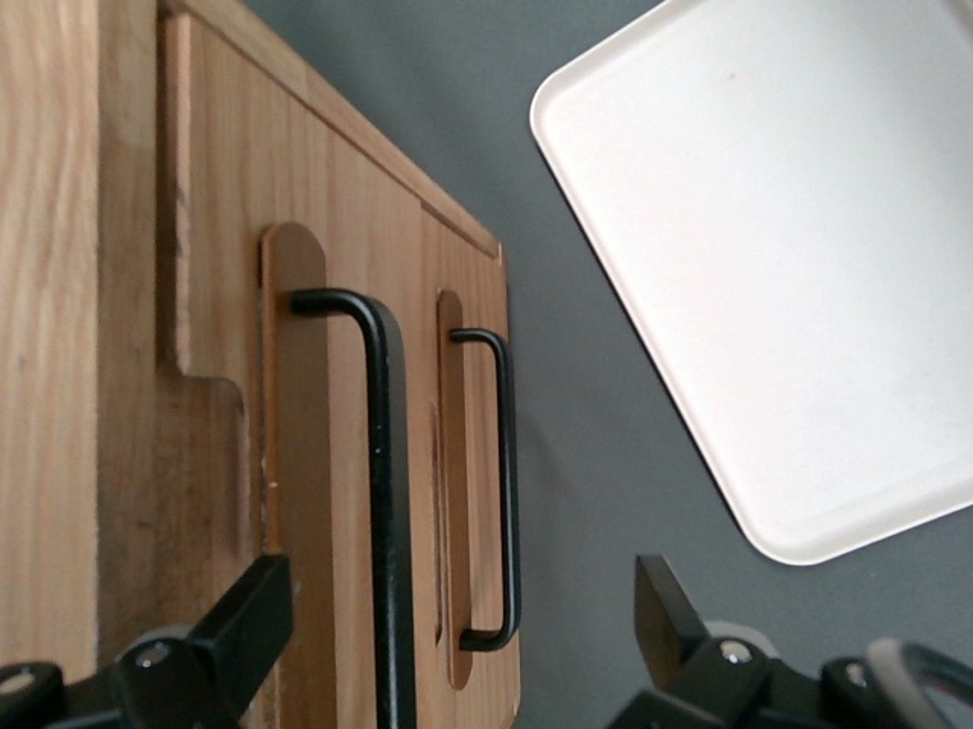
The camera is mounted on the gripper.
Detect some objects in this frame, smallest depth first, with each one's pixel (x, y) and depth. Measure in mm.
- wooden cabinet: [164, 164]; 145 mm
- white tray: [776, 196]; 394 mm

